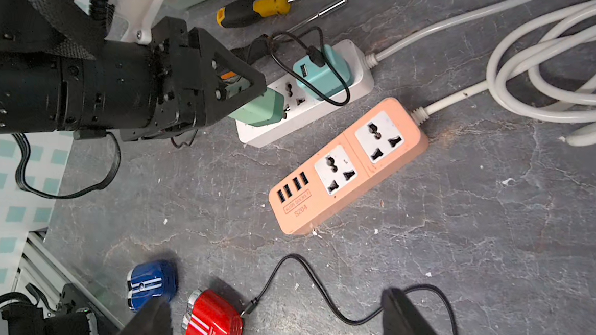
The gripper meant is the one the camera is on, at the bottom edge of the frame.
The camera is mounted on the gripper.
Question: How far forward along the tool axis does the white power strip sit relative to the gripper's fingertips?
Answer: 26.6 centimetres.

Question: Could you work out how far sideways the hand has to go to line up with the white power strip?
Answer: Right: 3.6 centimetres.

